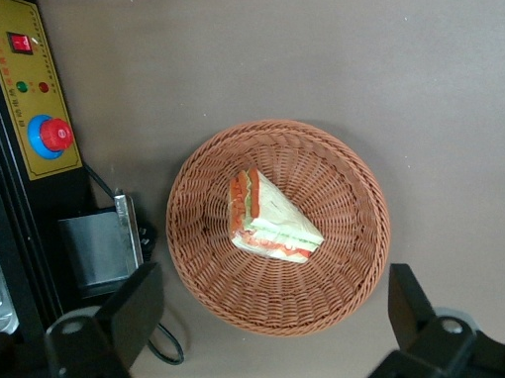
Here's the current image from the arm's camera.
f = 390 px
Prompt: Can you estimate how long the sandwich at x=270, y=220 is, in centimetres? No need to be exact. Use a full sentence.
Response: The overall length of the sandwich at x=270, y=220 works out to 14 centimetres.

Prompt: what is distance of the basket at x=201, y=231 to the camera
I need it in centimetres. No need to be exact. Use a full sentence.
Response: The distance between the lens and the basket at x=201, y=231 is 55 centimetres.

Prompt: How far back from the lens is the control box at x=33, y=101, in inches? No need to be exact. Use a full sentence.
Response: The z-distance from the camera to the control box at x=33, y=101 is 19 inches.

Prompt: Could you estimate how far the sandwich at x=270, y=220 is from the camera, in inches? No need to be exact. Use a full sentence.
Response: From where the picture was taken, the sandwich at x=270, y=220 is about 17 inches away.

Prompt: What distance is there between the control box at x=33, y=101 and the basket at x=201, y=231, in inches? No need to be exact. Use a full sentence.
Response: Between the control box at x=33, y=101 and the basket at x=201, y=231, the distance is 11 inches.

